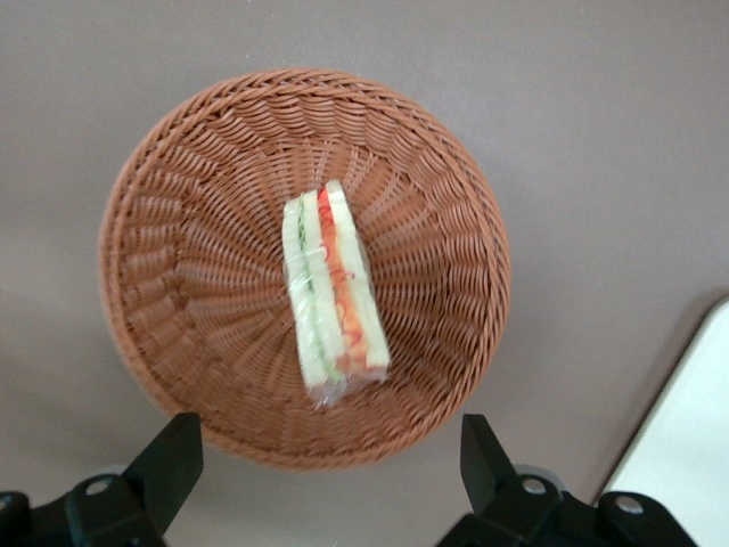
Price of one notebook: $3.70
In this picture, how far from the camera is the sandwich seen at 332,296? No need to be exact. 268 millimetres
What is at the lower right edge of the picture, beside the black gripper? A white flat object with a dark edge
What's the depth to the basket seen at 149,228? No need to be exact. 328 millimetres
If you measured from the camera, would the point at 484,171 or the point at 43,473 be closer? The point at 484,171
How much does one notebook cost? $3.70
What's the distance between the sandwich seen at 332,296 and the basket seen at 149,228? No need to be exact. 161 millimetres
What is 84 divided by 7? 12
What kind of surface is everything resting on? Everything rests on a plain, smooth grey surface.
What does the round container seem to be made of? It seems to be made of woven wicker.
